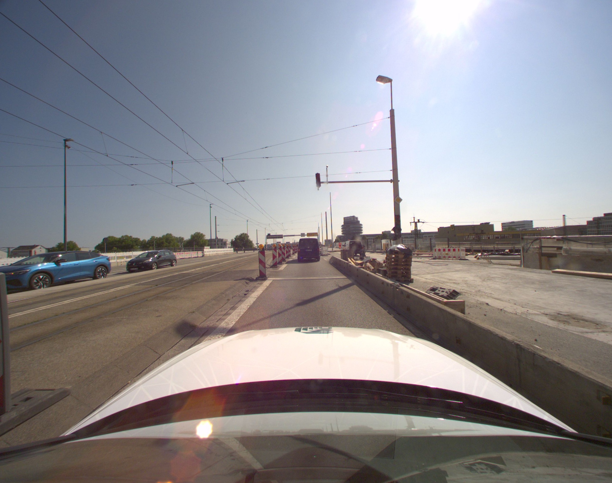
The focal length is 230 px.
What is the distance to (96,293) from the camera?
24.4ft

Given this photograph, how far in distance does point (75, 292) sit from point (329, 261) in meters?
14.4

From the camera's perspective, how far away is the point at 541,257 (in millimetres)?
11107

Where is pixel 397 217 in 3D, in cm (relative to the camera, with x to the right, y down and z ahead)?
(540, -141, 1421)

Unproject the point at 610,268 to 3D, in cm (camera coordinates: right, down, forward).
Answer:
(1125, 106, 857)

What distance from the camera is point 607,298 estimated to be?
5.60 m

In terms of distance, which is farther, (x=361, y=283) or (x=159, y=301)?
(x=361, y=283)

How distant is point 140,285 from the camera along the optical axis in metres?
8.55

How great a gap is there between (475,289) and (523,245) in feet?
24.8

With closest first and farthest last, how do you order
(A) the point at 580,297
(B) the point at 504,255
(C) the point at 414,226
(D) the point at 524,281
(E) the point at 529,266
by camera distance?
(A) the point at 580,297
(D) the point at 524,281
(E) the point at 529,266
(B) the point at 504,255
(C) the point at 414,226

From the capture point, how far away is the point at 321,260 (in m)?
19.8

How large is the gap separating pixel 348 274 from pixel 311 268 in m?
3.48

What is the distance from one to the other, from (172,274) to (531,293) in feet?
47.5

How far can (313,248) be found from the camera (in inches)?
717

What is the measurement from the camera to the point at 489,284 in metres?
7.82

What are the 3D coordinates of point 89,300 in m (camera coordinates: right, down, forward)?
(-6.07, 1.63, 6.28)

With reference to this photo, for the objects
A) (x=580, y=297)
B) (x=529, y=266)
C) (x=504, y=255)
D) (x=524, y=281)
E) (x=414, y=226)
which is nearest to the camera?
(x=580, y=297)

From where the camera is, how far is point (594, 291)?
619 centimetres

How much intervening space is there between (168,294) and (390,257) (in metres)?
7.44

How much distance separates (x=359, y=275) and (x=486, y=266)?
749cm

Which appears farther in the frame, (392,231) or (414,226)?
(414,226)

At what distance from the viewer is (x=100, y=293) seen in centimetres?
716

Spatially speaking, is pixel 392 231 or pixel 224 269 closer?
pixel 224 269
